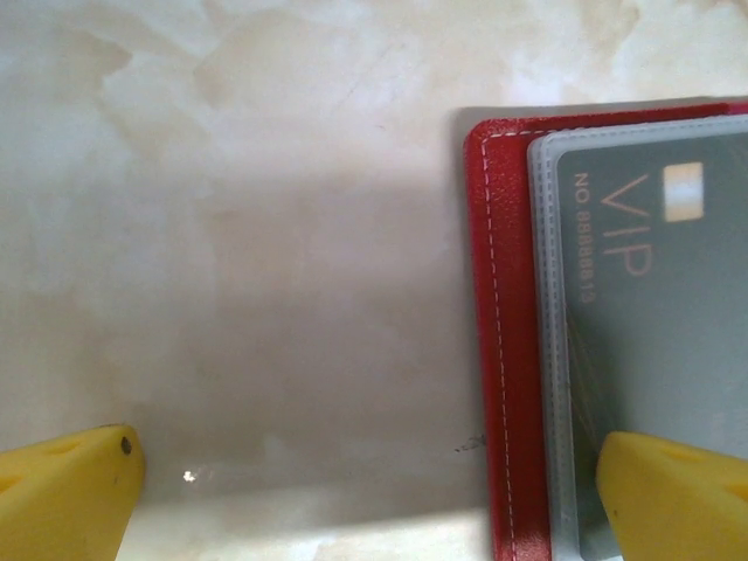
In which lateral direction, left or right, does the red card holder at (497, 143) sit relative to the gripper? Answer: Right
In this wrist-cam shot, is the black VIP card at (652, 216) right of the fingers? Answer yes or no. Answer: Yes
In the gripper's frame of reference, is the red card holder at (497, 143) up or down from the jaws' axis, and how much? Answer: 5.7 cm up
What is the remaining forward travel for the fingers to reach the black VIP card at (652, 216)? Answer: 1.9 cm
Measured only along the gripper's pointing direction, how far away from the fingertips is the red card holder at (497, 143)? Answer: 2.4 cm
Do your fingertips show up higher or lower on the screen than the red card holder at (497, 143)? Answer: Lower
